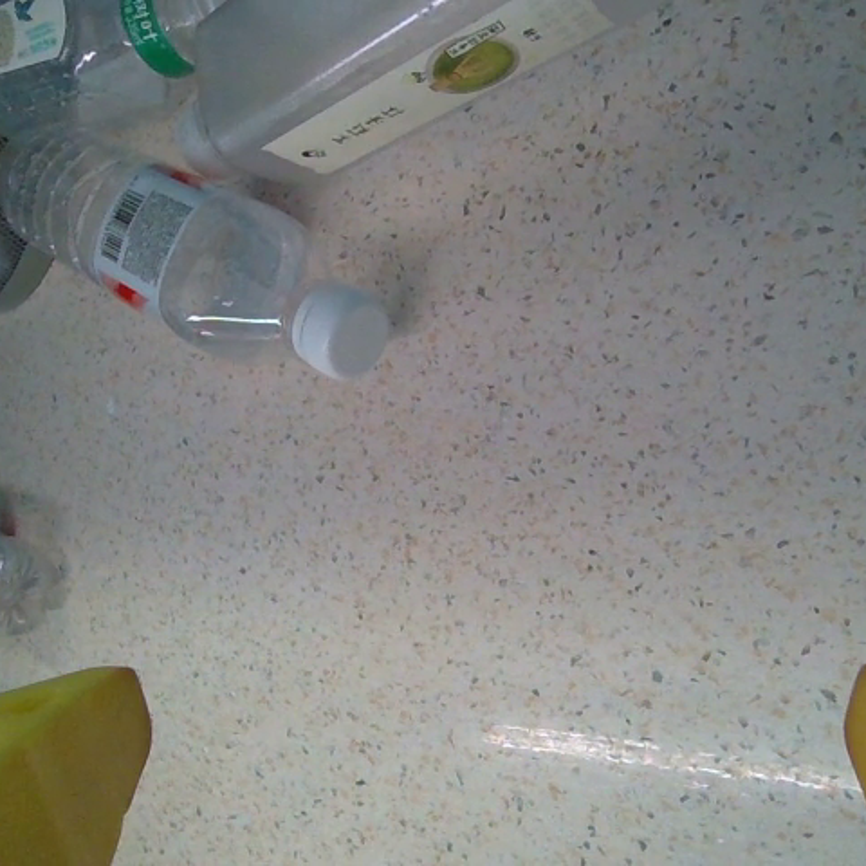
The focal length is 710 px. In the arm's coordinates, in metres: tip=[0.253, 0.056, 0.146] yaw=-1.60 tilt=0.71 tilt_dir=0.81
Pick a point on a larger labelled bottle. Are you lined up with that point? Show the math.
Larger labelled bottle: pixel (195, 253)
Going straight down, the gripper lands at: (743, 554)
Error right in the image ≈ -0.174 m
Error up in the image ≈ 0.102 m
Image right, in the arm's axes = (cos(yaw), sin(yaw)) = (cos(-1.60), sin(-1.60)) = (-0.029, -1.000)
Image up, in the arm's axes = (-sin(yaw), cos(yaw)) = (1.000, -0.029)
Move = error right * image right + error up * image up = -0.174 * (-0.029, -1.000) + 0.102 * (1.000, -0.029) = (0.107, 0.171) m
Goal = tip + move = (0.253, 0.056) + (0.107, 0.171) = (0.360, 0.227) m
Length of the move = sqrt(0.107^2 + 0.171^2) = 0.202 m
Lined up (within 0.02 m)? 0.202 >= 0.02, so no
